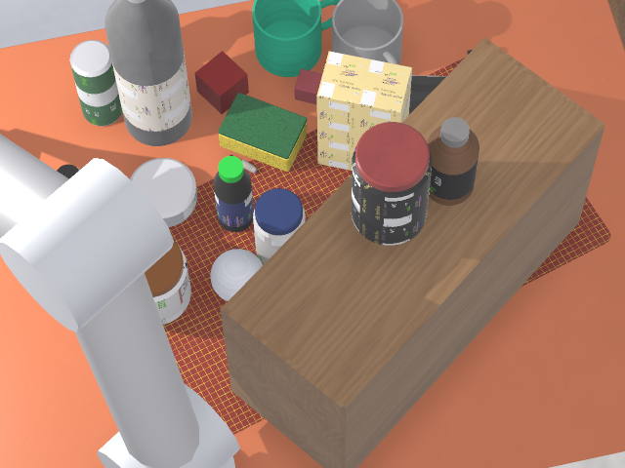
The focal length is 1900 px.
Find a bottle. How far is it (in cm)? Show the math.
Position in the image: (233, 195)
Edge pixels: (215, 195), (251, 192)
Size in pixels = √((251 - 215)² + (195 - 192)²) = 36 px
Physical size ≈ 4.4 cm
Distance from the camera = focal length × physical size / size in pixels = 1900 × 4.4 / 36 = 232.2 cm
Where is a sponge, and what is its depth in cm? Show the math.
Position in the image: (263, 132)
Edge pixels: (224, 117), (300, 145)
Size in pixels = √((300 - 224)² + (145 - 117)²) = 81 px
Physical size ≈ 10.3 cm
Distance from the camera = focal length × physical size / size in pixels = 1900 × 10.3 / 81 = 241.6 cm
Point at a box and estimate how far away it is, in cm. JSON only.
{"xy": [357, 103], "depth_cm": 225.4}
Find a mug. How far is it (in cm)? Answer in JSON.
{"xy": [368, 29], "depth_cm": 250.0}
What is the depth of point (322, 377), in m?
2.025
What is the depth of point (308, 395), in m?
2.065
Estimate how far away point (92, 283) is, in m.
1.682
